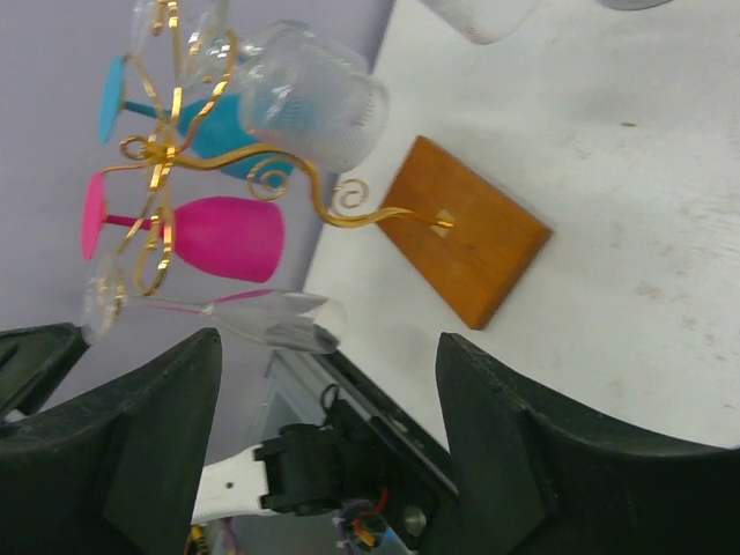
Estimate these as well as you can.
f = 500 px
[request] Check whether the pink goblet at pixel (230, 230) lies right of the TCP. Write 1 for yes and 0 for no.
[reply] 0
